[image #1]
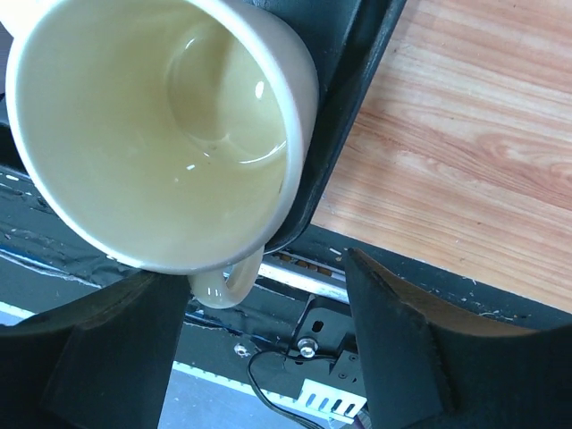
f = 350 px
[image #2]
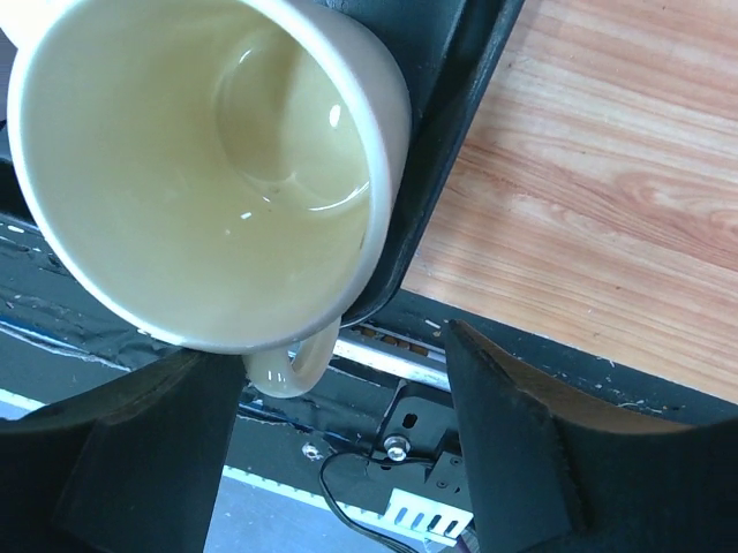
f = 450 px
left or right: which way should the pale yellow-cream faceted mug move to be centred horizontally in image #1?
right
